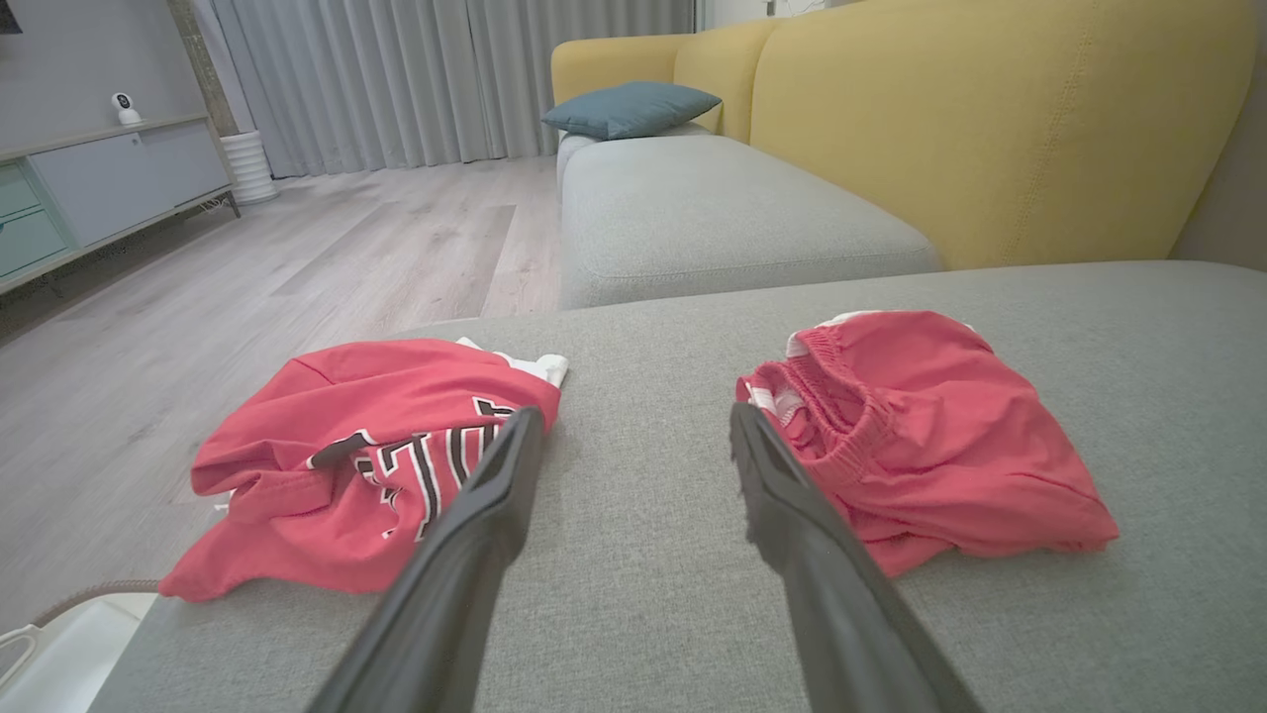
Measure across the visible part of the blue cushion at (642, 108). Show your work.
Physical size ≈ 63.7 cm
Edges: (543, 118), (720, 101)
Size in pixels = √((720 − 543)² + (118 − 101)²) = 178 px
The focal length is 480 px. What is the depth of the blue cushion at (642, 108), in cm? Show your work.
Distance = focal length × physical size ÷ size in pixels = 480 × 63.7 ÷ 178 = 171.8 cm
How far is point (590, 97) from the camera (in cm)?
171.2
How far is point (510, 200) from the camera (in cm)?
242.3
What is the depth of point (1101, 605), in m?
0.208
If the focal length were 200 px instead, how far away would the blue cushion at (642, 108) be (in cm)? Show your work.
Distance = focal length × physical size ÷ size in pixels = 200 × 63.7 ÷ 178 = 71.6 cm
